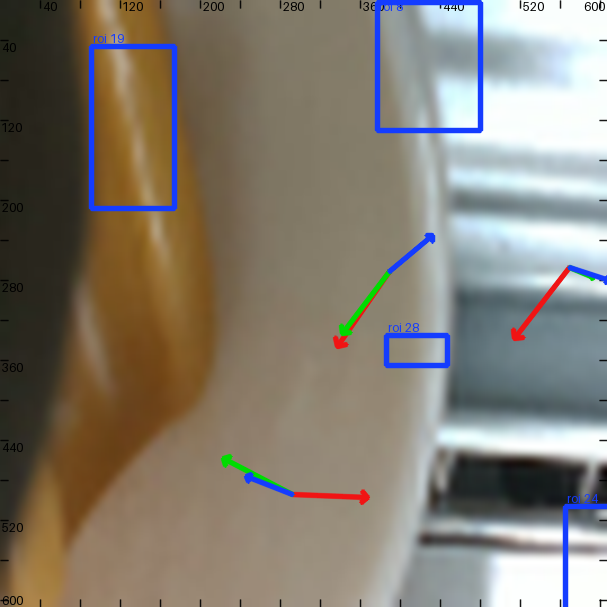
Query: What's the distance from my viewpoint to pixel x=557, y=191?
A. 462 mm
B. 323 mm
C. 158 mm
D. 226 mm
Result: D.
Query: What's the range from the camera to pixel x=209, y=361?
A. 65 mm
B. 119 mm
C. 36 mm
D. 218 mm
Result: D.
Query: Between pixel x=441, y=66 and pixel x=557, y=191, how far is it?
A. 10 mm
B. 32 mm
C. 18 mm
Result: B.
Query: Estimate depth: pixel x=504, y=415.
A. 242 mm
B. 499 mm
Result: A.
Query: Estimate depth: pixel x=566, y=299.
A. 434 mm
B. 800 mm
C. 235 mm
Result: C.
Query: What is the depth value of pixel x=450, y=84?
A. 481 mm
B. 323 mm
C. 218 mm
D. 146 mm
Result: C.
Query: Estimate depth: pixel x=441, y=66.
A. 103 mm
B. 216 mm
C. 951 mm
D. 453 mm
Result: B.
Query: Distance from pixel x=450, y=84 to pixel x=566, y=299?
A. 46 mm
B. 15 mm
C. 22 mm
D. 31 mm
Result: A.
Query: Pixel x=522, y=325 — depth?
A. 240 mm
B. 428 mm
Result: A.
